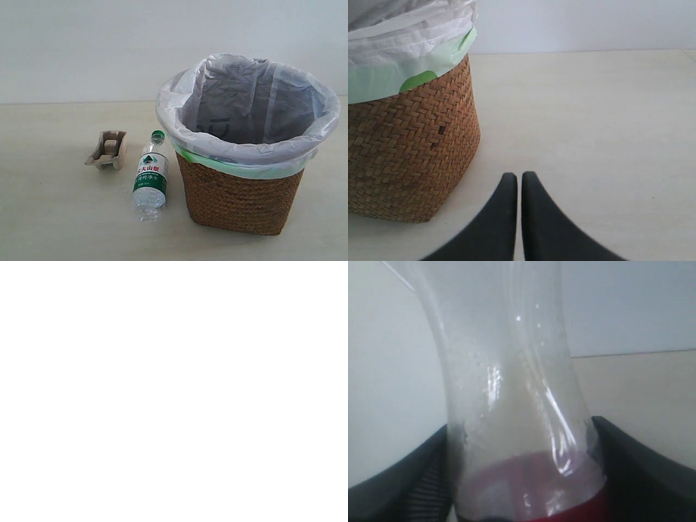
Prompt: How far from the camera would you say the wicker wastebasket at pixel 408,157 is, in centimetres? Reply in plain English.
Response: About 24.5 cm from the camera.

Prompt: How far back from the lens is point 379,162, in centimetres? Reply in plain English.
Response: 23.5 cm or so.

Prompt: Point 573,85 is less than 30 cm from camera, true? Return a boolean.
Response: false

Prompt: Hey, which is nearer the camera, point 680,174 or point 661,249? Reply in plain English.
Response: The nearer one is point 661,249.

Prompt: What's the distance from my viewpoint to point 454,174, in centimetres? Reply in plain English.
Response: That's 31.3 cm.

